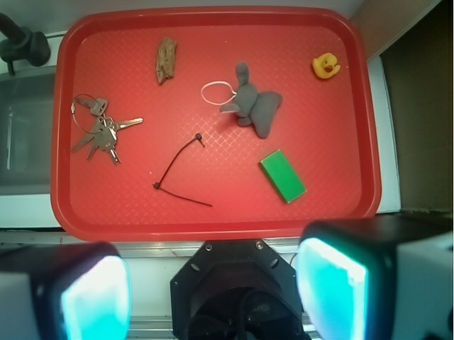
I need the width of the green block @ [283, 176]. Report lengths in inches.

1.3

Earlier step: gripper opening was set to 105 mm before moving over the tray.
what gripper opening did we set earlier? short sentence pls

The gripper opening was set to 105 mm.

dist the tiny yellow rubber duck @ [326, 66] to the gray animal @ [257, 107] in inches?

4.8

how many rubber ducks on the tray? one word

One

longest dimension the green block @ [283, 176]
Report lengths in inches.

2.5

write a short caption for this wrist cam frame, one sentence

A gripper hovers near a red tray holding a handful of small household items and toys.

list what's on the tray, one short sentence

The tray has a bunch of keys, a brown wood-like piece, a gray plush toy, a yellow duck, a green block and a thin dark cord.

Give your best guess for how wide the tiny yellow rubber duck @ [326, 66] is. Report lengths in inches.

1.3

